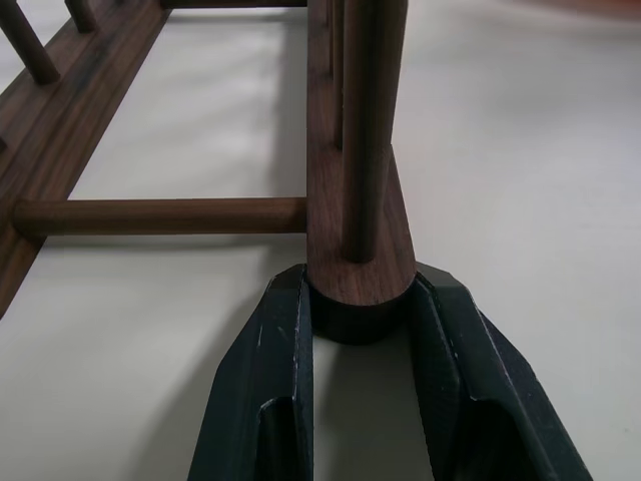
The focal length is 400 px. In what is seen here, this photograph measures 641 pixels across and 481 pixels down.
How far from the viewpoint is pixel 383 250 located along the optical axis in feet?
0.28

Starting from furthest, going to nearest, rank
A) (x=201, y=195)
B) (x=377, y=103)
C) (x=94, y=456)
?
1. (x=201, y=195)
2. (x=94, y=456)
3. (x=377, y=103)

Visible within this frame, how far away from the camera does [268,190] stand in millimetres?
134

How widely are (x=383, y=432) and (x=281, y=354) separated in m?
0.04

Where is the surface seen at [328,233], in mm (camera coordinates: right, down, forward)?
(2, -2, 91)

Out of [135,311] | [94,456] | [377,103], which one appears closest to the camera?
[377,103]

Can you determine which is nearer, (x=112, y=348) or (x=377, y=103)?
(x=377, y=103)

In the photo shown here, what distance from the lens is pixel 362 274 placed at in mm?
83

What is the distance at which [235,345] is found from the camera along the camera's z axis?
0.222 feet

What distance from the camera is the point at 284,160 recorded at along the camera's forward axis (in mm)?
144

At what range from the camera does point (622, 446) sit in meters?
0.08

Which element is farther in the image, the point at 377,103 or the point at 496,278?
the point at 496,278

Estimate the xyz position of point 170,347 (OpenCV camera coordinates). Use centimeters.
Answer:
(-3.8, 2.6, 9.8)

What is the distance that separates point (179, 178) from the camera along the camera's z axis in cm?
13.8

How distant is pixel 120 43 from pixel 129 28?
15mm

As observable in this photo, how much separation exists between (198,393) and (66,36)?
0.551 feet

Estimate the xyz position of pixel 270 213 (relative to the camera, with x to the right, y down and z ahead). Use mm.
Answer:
(-13, -7, 105)

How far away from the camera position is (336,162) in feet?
0.35

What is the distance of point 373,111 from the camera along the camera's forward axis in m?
0.06

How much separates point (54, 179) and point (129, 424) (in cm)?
8.5

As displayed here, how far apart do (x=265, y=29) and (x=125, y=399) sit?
0.649 feet

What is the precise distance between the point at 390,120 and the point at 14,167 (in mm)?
115

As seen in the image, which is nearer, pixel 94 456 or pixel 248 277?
pixel 94 456
